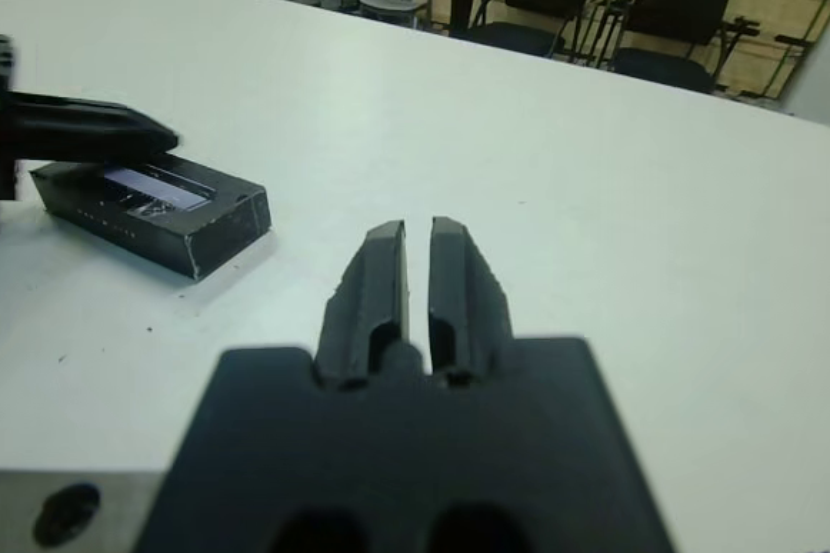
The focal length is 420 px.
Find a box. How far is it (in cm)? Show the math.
Location: (175, 210)
Edges: (41, 167), (253, 241)
Size in pixels = √((253 − 41)² + (241 − 167)²) = 225 px
Actual size ≈ 11.8 cm
Depth = focal length × actual size ÷ size in pixels = 420 × 11.8 ÷ 225 = 22.0 cm
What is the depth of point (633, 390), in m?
0.18
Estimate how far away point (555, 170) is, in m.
0.33
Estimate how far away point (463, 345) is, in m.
0.07
